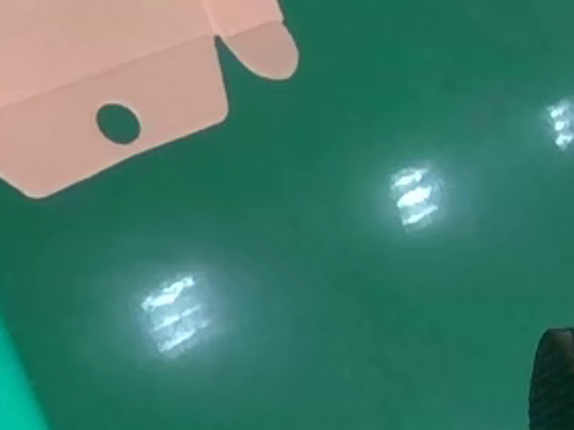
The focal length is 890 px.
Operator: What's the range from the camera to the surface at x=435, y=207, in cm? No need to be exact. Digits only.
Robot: 70
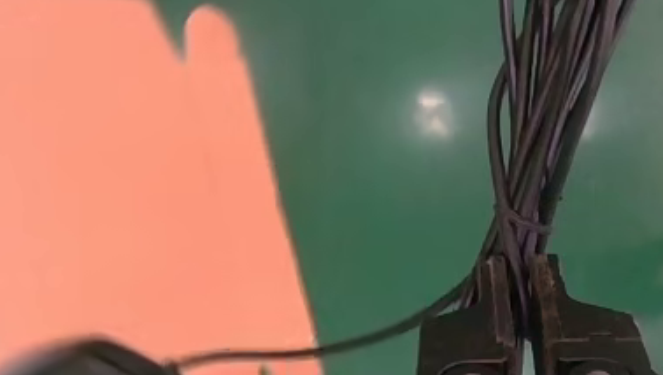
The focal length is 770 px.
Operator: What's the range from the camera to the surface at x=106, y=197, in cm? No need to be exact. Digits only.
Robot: 53
